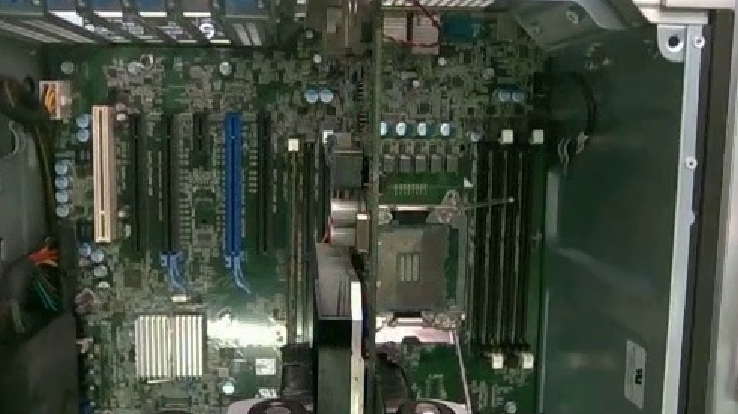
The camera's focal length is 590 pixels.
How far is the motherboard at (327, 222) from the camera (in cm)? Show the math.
Physical size ≈ 31.0 cm
Endpoints: (69, 232), (541, 214)
Size in the image = √((541 − 69)² + (232 − 214)²) = 472 px
Distance from the camera = focal length × physical size / size in the image = 590 × 31.0 / 472 = 38.8 cm
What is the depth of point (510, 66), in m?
0.386
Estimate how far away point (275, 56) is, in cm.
37.9
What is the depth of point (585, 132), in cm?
33.9
